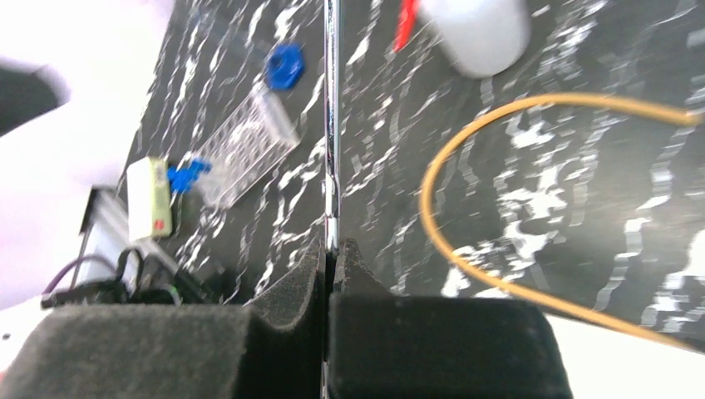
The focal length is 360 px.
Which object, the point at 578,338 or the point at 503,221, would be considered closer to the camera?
the point at 578,338

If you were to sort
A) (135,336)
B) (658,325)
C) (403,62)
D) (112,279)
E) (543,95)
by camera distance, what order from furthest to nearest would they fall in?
1. (112,279)
2. (403,62)
3. (543,95)
4. (658,325)
5. (135,336)

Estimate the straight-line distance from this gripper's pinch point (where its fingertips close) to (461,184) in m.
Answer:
0.193

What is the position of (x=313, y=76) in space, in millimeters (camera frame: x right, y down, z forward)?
(-45, -144, 406)

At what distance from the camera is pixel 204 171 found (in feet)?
1.258

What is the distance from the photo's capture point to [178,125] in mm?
539

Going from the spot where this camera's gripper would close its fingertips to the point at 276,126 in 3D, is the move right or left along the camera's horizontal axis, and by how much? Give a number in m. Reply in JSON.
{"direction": "left", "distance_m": 0.076}

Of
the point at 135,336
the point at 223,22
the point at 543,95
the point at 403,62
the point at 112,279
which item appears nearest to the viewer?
the point at 135,336

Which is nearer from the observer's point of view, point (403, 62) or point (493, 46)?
point (493, 46)

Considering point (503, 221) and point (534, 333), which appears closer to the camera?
point (534, 333)

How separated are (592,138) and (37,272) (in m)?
0.858

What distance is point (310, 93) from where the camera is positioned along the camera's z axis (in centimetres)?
40.6

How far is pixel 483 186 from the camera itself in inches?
11.82

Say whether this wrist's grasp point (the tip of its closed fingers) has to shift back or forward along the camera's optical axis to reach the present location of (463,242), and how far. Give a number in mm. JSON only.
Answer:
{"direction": "forward", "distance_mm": 157}

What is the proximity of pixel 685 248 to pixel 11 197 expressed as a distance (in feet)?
2.728

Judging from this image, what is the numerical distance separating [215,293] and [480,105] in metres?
0.387

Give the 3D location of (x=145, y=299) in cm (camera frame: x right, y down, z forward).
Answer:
(-26.8, 12.5, 46.3)

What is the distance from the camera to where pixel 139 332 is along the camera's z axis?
0.032m

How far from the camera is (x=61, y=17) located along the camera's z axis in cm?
51.7

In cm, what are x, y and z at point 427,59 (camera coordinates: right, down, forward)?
(6.9, -13.4, 33.4)

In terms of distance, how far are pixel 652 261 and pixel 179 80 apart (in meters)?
0.601

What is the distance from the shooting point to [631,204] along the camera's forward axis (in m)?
0.247

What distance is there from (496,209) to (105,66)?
639 mm

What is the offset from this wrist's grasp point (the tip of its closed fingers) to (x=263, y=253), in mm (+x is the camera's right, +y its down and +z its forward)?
(-99, 43, 279)

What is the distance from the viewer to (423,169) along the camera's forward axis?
329mm

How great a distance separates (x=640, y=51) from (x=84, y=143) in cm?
75.4

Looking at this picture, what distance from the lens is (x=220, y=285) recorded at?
0.465m
